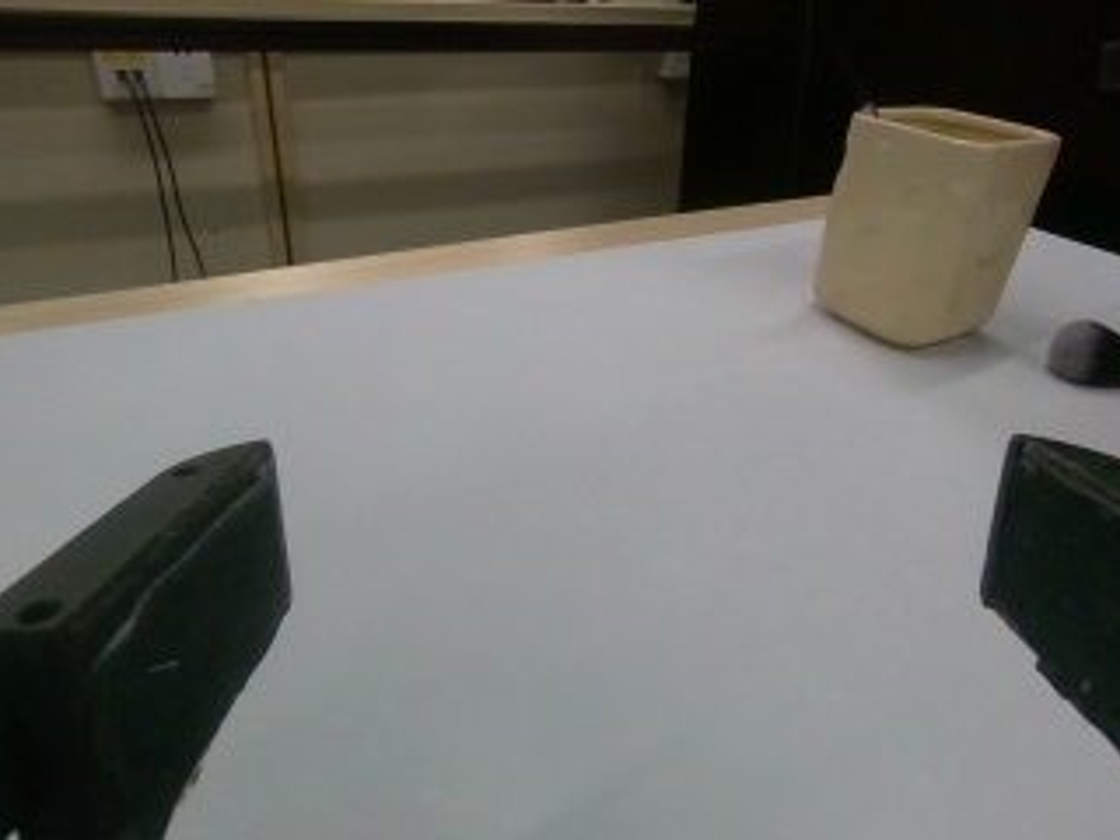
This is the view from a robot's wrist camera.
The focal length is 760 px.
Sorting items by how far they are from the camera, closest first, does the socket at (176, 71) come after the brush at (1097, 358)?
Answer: Yes.
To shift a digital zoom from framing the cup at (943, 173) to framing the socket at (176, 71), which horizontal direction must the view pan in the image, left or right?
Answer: Left.
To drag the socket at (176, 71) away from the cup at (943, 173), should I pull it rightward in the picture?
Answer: No.
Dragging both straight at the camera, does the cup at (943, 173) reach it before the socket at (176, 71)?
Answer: Yes.
